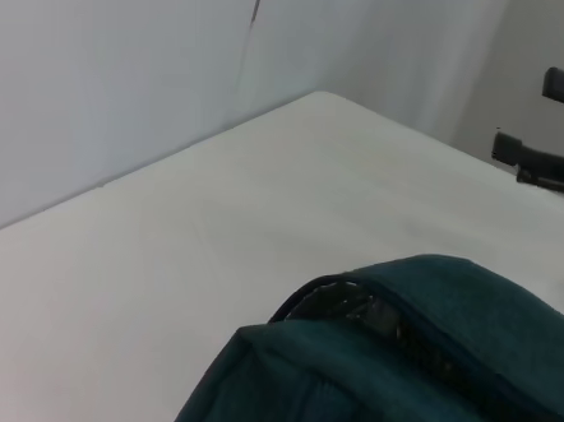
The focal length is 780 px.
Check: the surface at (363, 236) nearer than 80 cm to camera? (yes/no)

Yes.

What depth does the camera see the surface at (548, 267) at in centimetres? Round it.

About 68 cm.

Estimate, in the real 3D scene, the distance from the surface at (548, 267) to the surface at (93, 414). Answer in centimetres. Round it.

About 43 cm.

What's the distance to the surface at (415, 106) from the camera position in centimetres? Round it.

About 136 cm.

